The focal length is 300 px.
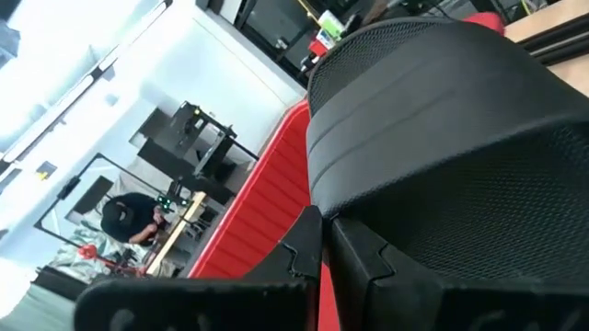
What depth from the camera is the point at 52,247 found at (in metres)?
3.10

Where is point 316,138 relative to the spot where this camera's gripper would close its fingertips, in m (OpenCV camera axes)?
(-0.002, -0.032, 0.015)

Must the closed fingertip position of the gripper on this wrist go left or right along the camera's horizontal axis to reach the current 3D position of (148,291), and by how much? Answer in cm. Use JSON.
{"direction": "left", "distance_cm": 2.8}

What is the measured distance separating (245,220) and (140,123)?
3715mm

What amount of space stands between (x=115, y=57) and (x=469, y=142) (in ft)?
14.50

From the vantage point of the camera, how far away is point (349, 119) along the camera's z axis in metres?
0.12

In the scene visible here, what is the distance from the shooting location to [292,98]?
17.610 ft

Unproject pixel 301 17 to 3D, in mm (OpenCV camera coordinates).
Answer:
(62, -2271, 4465)

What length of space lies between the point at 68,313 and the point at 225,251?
3.49 metres

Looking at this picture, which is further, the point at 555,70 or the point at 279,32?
the point at 279,32

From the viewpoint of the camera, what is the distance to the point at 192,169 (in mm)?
3409

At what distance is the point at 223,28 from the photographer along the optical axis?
15.898 ft

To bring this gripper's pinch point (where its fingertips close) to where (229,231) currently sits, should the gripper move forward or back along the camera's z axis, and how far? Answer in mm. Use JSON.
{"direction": "forward", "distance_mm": 452}

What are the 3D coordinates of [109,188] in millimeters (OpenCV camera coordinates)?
(-2116, 231, 3337)

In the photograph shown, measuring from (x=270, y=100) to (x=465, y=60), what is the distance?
519.1 centimetres

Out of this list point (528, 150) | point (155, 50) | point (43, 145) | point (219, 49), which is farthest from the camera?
point (219, 49)

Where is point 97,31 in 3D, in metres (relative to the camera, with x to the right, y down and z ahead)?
(-2.451, -1.676, 3.604)

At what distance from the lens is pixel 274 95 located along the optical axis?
17.005 feet

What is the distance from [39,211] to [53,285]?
78.2cm

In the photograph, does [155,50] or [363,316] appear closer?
[363,316]

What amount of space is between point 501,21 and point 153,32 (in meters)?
4.79

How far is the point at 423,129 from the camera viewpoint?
9.3 cm

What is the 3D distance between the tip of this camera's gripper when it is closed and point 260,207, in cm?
50.1

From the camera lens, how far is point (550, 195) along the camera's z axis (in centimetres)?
11.9

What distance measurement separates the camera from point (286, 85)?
5287 millimetres

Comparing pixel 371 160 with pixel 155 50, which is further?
pixel 155 50

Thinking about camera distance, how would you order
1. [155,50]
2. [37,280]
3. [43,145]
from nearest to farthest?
[37,280], [43,145], [155,50]
